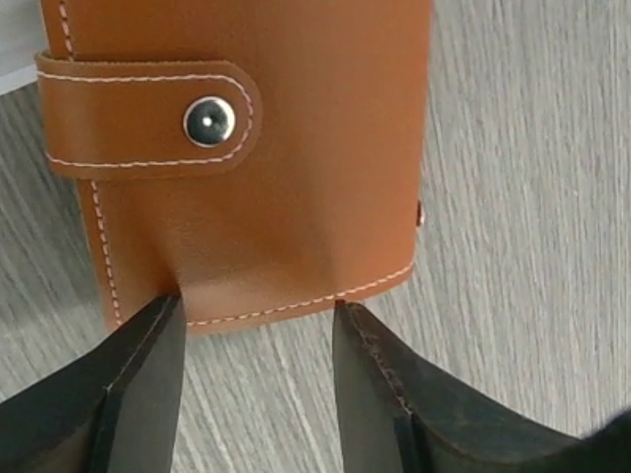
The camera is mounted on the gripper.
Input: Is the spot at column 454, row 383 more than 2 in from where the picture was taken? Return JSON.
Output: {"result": true}
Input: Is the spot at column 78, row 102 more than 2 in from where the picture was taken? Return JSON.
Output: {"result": true}
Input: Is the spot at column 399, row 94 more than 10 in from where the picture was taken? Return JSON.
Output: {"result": false}
